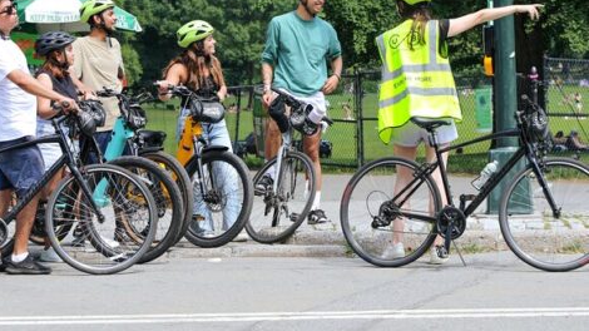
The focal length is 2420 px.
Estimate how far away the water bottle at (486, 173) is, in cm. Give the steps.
Edge pixels: (497, 160), (473, 187)
True size: about 24.9 cm
Size in the image = sqrt((497 - 473)^2 + (187 - 160)^2) = 36 px
Distance from the camera = focal length * true size / size in the image = 2420 * 24.9 / 36 = 1673.8 cm
